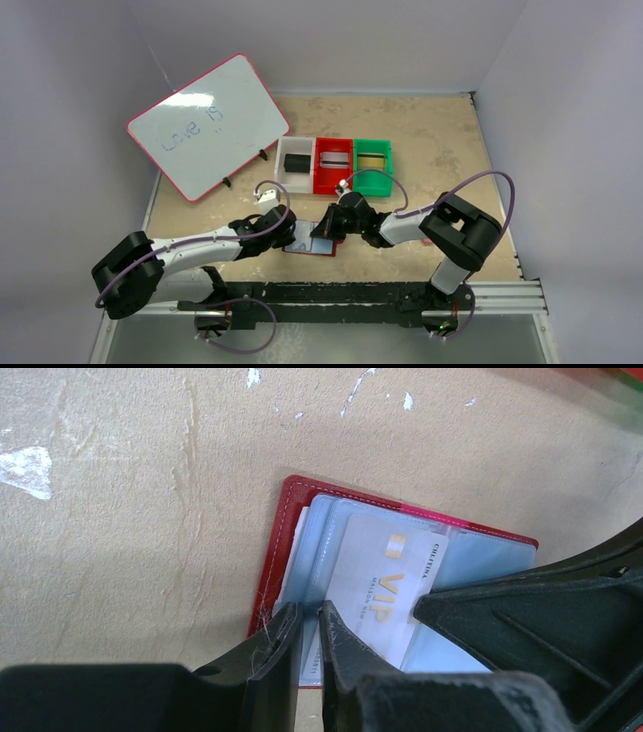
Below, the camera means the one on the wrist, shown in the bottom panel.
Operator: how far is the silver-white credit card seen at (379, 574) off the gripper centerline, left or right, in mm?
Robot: Estimate: 34 mm right.
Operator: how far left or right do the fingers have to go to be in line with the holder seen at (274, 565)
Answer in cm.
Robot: Probably 1.6 cm left.
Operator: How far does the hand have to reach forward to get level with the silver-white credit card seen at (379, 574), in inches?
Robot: The silver-white credit card seen at (379, 574) is 0.8 in ahead.
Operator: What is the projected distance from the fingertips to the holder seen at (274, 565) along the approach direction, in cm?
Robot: About 1.4 cm, forward only.
